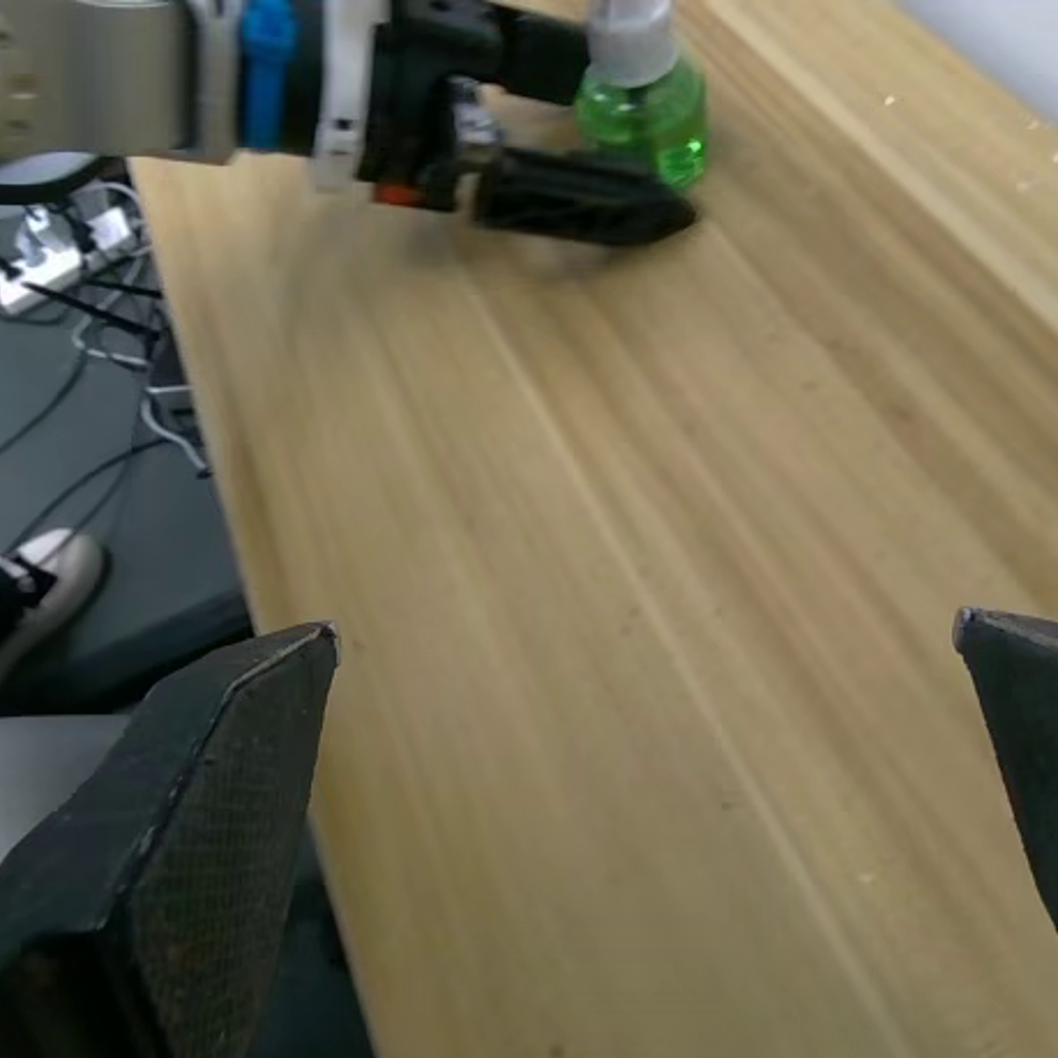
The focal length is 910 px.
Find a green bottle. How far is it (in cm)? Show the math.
Pixel: (644, 97)
Opposite edges: (579, 94), (704, 94)
Size in the image = 704 − 579 = 125 px
Real size ≈ 4.1 cm
Depth = focal length × real size ÷ size in the image = 910 × 4.1 ÷ 125 = 29.8 cm
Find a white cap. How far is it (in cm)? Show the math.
Pixel: (632, 35)
Opposite edges: (588, 43), (676, 43)
Size in the image = 676 − 588 = 88 px
Real size ≈ 2.7 cm
Depth = focal length × real size ÷ size in the image = 910 × 2.7 ÷ 88 = 27.9 cm
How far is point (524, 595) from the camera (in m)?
0.25
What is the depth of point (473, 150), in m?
0.26
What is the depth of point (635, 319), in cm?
29.6
